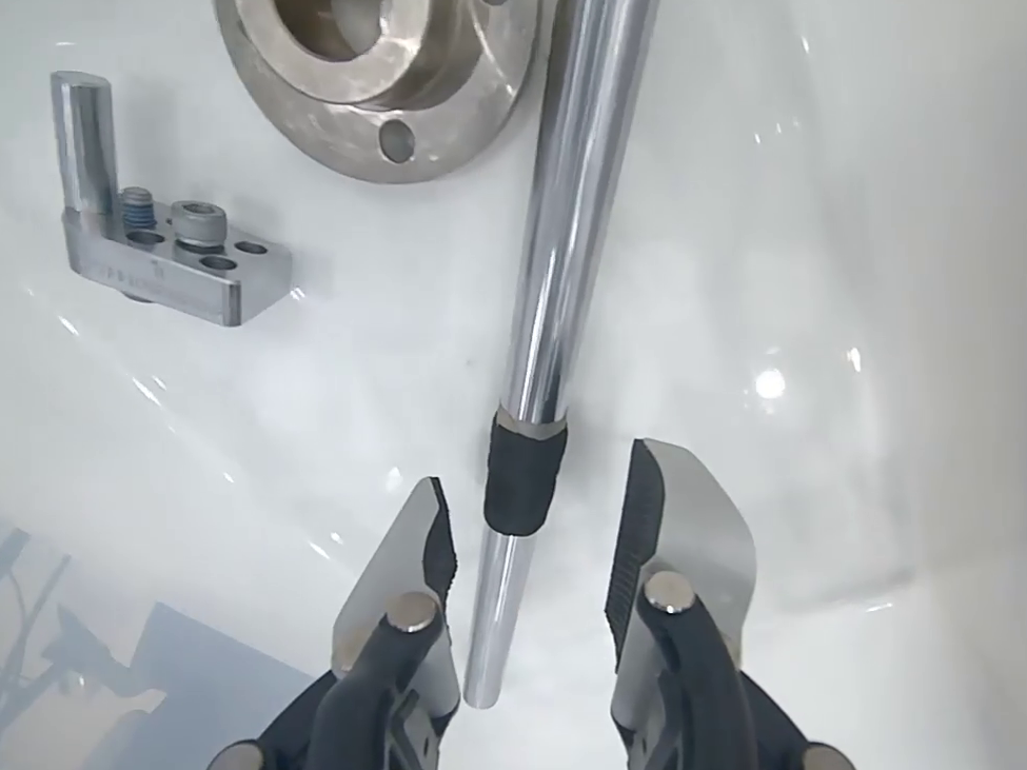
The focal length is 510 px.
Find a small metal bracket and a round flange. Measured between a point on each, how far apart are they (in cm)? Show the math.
Small metal bracket: pixel (231, 279), depth ~ 11.2 cm
Round flange: pixel (311, 5), depth ~ 9.1 cm
Offset in the image plane ~ 5.4 cm
Depth offset = 11.2 - 9.1 = 2.1 cm
Distance = sqrt(offset in the image plane**2 + depth offset**2) = sqrt(5.4**2 + 2.1**2) = 5.8 cm
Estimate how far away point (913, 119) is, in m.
0.10
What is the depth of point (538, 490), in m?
0.14
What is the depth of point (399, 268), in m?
0.12
